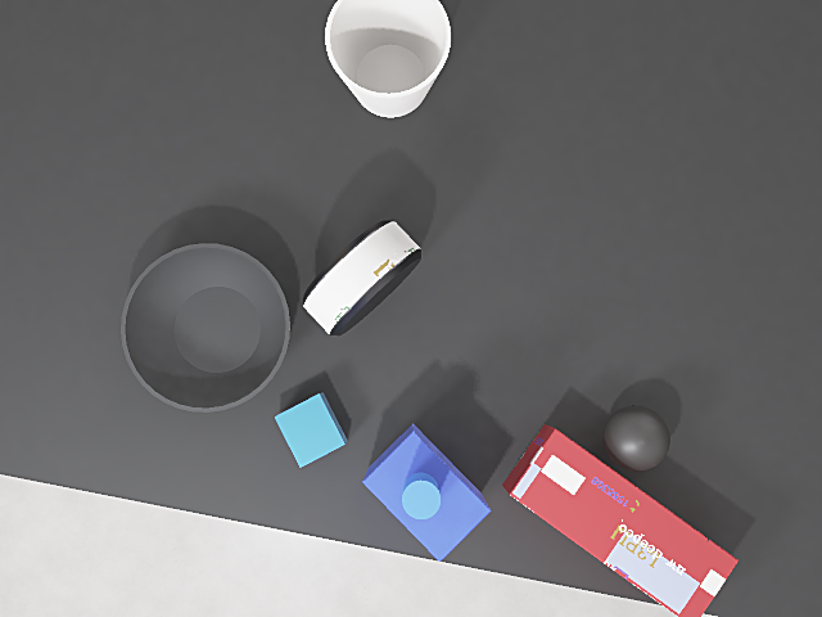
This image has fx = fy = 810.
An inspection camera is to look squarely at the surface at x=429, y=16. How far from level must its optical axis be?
9 deg
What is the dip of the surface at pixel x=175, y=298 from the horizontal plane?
36 deg
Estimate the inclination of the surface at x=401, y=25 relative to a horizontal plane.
81 deg
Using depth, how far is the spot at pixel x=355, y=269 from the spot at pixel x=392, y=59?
187 mm
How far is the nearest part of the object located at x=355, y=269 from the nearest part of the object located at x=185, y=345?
11 mm
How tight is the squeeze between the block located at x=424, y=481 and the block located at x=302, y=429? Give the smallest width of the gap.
24 mm
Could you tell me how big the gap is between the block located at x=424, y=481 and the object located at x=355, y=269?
80 mm
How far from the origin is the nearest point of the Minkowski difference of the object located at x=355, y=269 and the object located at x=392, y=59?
78 mm
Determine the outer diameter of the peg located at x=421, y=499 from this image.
23 mm
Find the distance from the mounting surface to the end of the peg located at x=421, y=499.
36 mm
